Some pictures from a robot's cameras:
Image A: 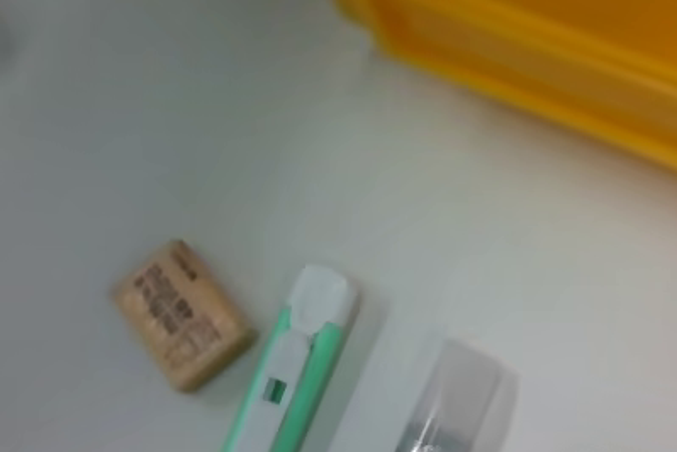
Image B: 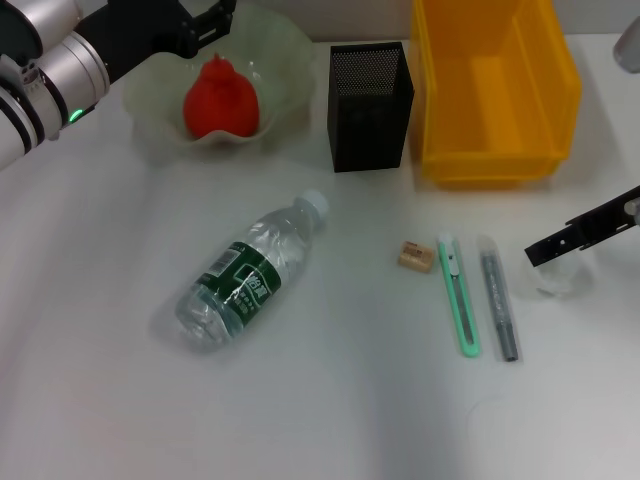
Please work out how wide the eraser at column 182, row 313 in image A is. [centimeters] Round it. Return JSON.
{"result_cm": 2}

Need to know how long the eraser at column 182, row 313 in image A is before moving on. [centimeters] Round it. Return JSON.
{"result_cm": 3}

